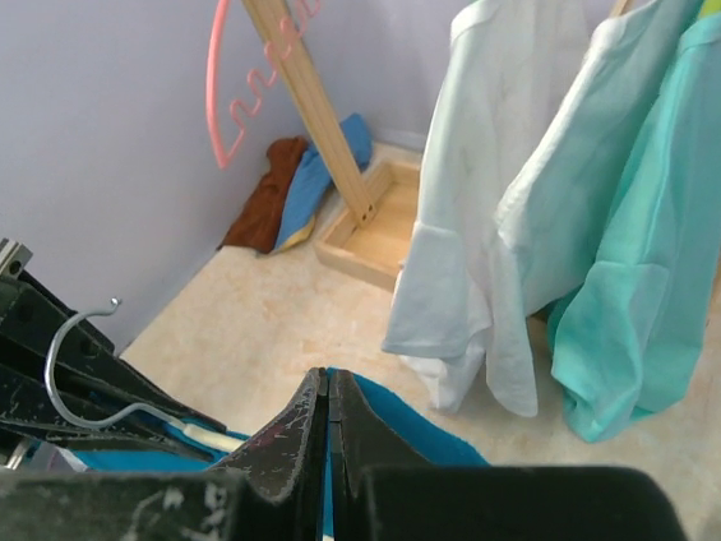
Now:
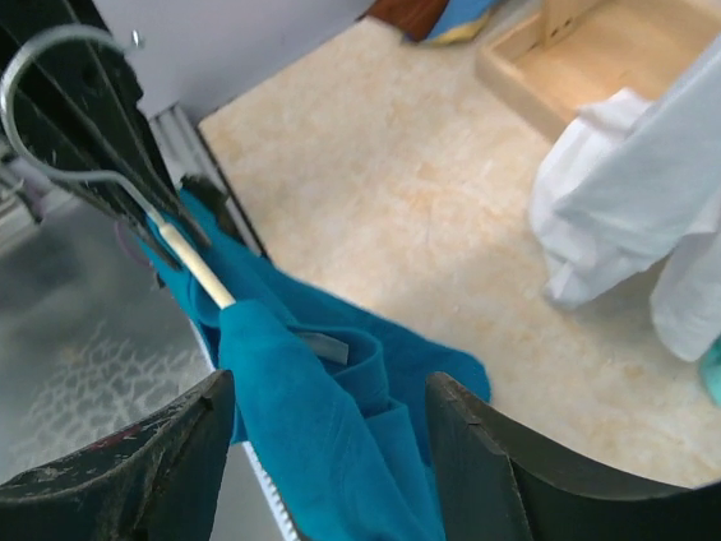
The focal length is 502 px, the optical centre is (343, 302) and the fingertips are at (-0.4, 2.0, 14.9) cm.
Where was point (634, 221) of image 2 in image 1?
[431, 338]
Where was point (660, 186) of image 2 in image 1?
[431, 314]
